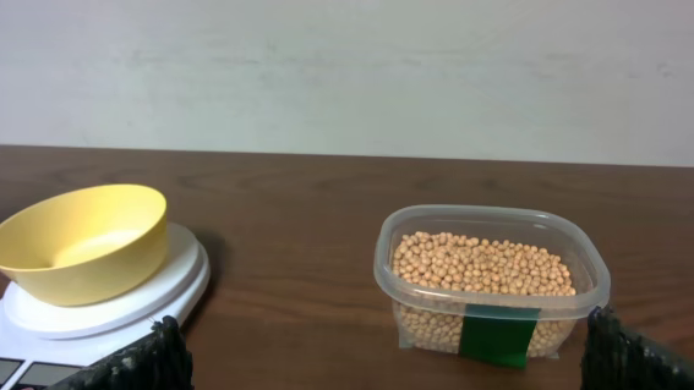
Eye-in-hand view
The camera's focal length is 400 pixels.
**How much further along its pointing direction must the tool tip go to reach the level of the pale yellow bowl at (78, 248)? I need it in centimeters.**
22.0 cm in the pointing direction.

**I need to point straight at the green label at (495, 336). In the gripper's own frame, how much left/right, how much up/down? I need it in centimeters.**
The in-plane displacement from the gripper axis to the green label at (495, 336) amounts to 7.9 cm to the right and 11.4 cm down.

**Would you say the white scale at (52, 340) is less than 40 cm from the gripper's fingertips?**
Yes

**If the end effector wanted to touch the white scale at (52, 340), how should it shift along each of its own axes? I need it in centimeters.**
Using the gripper's own axes, the move from the fingertips to the white scale at (52, 340) is 23.6 cm to the left, 12.7 cm down and 14.8 cm forward.

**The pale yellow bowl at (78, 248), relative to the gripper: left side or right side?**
I'm going with left.

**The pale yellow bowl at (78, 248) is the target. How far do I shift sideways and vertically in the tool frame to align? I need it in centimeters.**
Shift 25.6 cm to the left and 9.2 cm down.

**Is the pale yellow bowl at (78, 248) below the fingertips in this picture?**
No.

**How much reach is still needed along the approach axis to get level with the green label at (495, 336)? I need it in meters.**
About 0.141 m.

